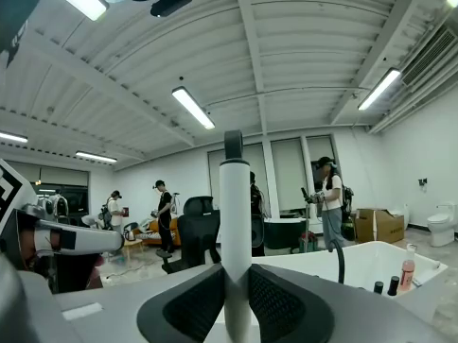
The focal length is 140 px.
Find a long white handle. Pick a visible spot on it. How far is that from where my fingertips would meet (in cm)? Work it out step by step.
Where the fingertips would meet: pixel (228, 258), depth ≈ 10.7 cm
Long white handle: pixel (234, 201), depth ≈ 9.6 cm
Ahead = object depth - fingertip depth = 9.6 - 10.7 = -1.1 cm
Right of the fingertips ≈ 0.5 cm
Down from the fingertips ≈ -4.6 cm
Distance = √(ahead² + right² + down²) = √((-1.1)² + 0.5² + (-4.6)²) = 4.8 cm
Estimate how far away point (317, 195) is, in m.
1.803
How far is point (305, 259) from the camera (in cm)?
100.5
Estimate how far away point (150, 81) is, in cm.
153.0
